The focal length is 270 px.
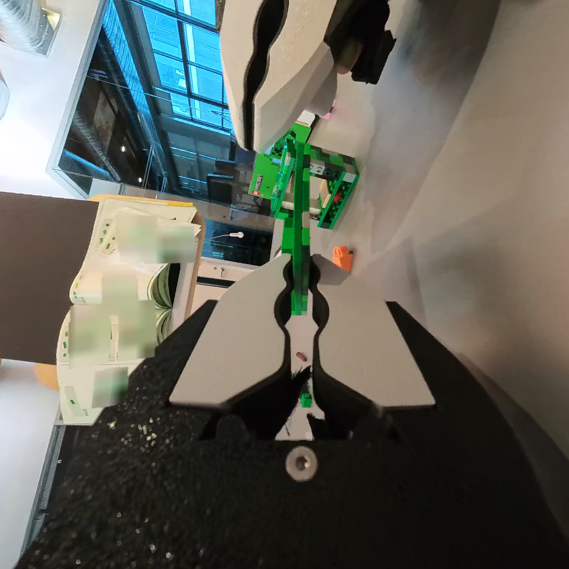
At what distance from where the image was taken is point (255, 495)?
4.7 centimetres

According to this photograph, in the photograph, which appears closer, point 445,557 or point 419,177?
point 445,557

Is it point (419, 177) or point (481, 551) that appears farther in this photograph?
point (419, 177)

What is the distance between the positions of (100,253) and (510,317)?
21.96 inches

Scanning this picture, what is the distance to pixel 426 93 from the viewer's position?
0.153 m

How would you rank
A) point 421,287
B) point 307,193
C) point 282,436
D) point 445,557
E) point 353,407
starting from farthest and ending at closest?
1. point 282,436
2. point 421,287
3. point 307,193
4. point 353,407
5. point 445,557

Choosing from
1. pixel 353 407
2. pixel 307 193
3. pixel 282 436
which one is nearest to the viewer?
pixel 353 407

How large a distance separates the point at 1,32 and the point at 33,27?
24.8 centimetres

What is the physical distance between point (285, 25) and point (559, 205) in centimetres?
13.1

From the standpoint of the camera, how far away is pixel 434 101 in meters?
0.145

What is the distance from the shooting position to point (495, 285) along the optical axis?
9.7 centimetres

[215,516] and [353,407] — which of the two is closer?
[215,516]

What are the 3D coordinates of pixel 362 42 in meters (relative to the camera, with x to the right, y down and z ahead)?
(0.041, -0.125, 0.132)

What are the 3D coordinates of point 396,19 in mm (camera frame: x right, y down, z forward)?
(89, -209, 200)

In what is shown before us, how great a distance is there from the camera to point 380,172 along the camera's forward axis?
0.193m

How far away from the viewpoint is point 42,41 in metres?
2.415

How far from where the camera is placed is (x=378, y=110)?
21.1cm

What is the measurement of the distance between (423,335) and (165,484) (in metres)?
0.073

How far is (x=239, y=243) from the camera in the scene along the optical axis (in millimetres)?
4247

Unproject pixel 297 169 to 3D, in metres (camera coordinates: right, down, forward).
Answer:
(0.006, -0.051, 0.117)

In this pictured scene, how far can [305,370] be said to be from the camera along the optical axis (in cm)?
28.4

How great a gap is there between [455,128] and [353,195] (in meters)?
0.110

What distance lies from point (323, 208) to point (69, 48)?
3687mm
